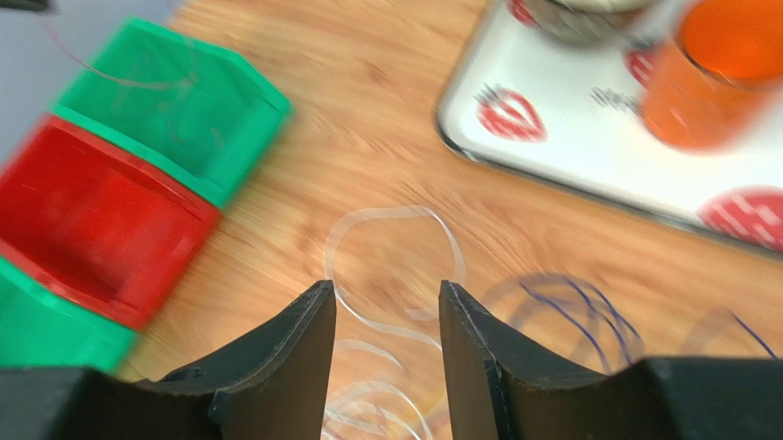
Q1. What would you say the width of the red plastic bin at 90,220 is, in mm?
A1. 120 mm

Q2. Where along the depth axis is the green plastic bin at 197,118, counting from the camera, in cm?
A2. 46.3 cm

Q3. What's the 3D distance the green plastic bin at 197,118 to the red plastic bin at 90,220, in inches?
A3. 5.9 in

